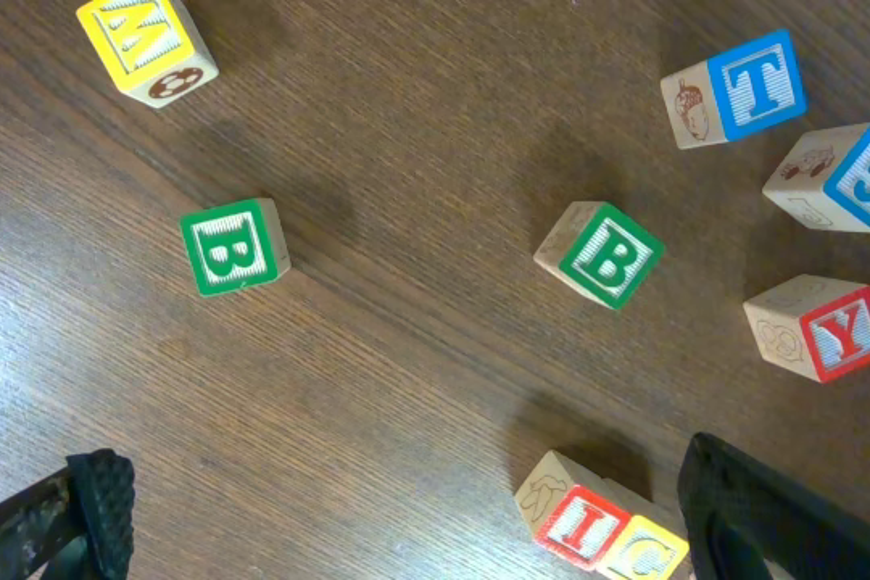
[INFO] the yellow block at pixel (650, 550) left/right from fingers: Right by 11 cm.
[INFO] the wooden cube at pixel (814, 316) left/right from fingers: Right by 16 cm.
[INFO] the wooden cube at pixel (814, 316) forward offset from the gripper tips along the gripper's pointing direction: 10 cm.
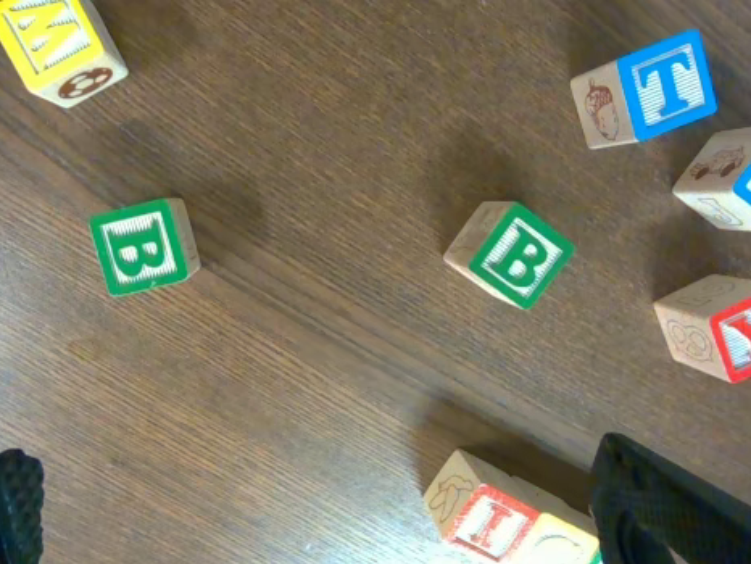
[INFO] the wooden cube at pixel (724, 316) left/right from fingers: Right by 16 cm.
[INFO] the wooden cube at pixel (724, 316) forward offset from the gripper tips along the gripper's pointing direction: 10 cm.
